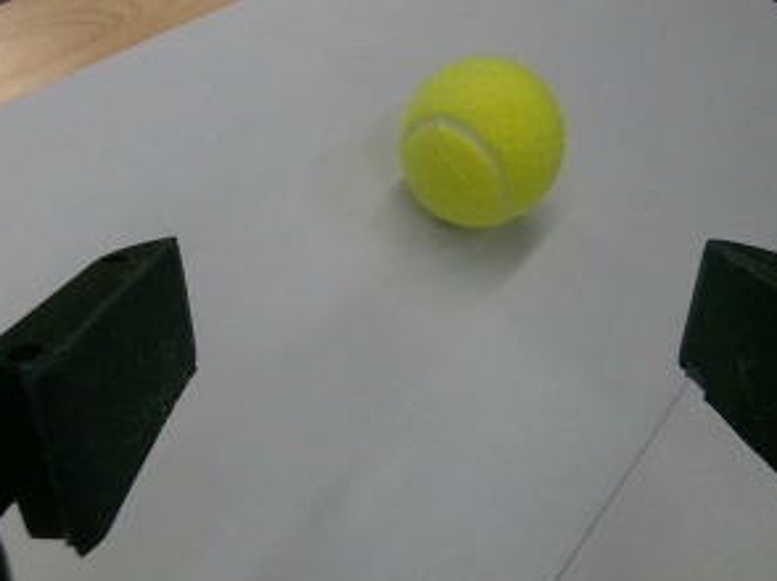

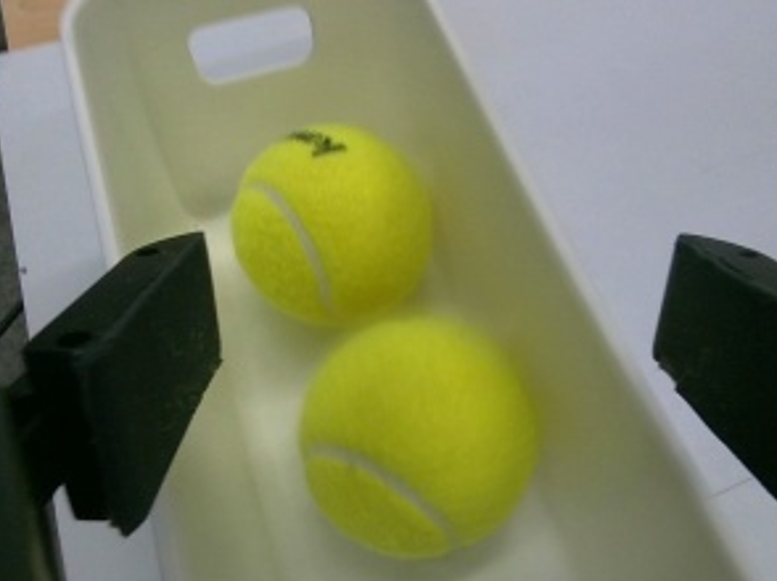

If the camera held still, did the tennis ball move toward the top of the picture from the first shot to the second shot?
No
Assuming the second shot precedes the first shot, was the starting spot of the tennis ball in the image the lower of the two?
Yes
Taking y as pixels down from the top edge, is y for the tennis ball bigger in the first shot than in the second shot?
No
